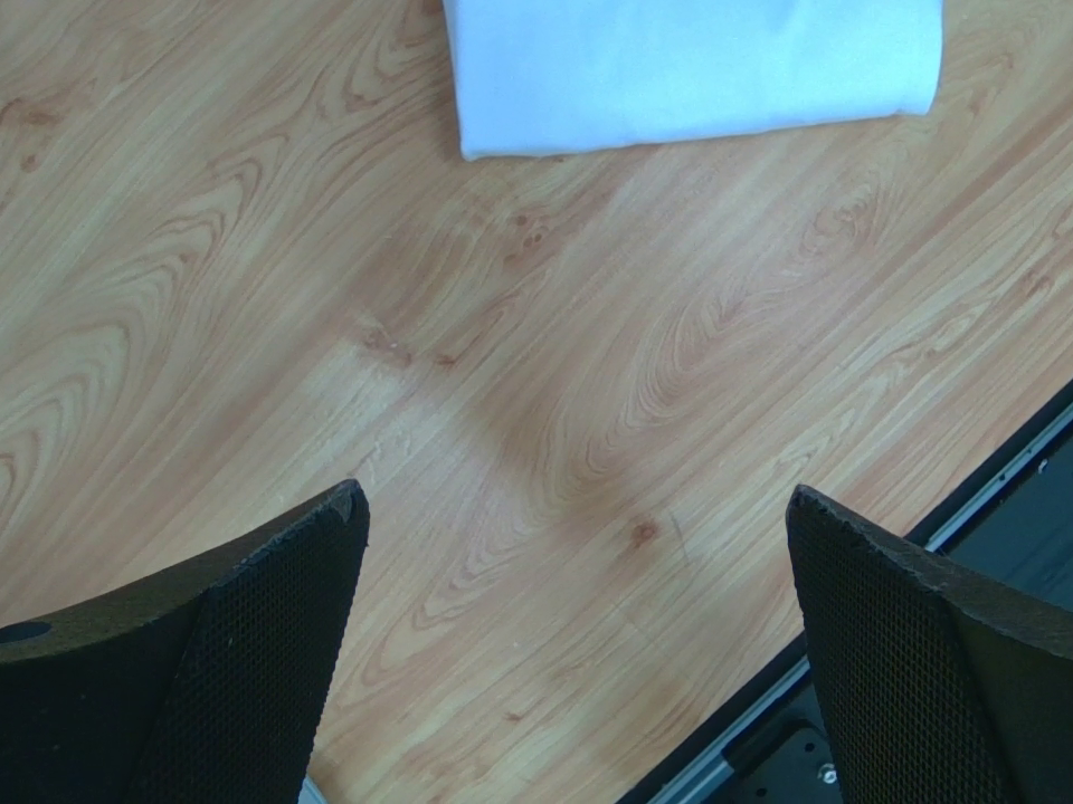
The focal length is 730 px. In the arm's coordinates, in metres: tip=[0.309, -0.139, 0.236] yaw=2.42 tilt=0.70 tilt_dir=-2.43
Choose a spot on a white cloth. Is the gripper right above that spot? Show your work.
White cloth: at (585, 74)
Spot straight below the gripper: (527, 366)
Error right in the picture ≈ 0.025 m
Error up in the picture ≈ 0.138 m
Picture right, in the arm's axes = (cos(yaw), sin(yaw)) = (cos(2.42), sin(2.42)) = (-0.751, 0.661)
Picture up, in the arm's axes = (-sin(yaw), cos(yaw)) = (-0.661, -0.751)
Move = error right × picture right + error up × picture up = 0.025 × (-0.751, 0.661) + 0.138 × (-0.661, -0.751) = (-0.110, -0.087) m
New position = tip + move = (0.309, -0.139) + (-0.110, -0.087) = (0.199, -0.226) m
Distance to move = √((-0.110)² + (-0.087)²) = 0.140 m
Lined up (within 0.02 m)? 0.140 ≥ 0.02, so no
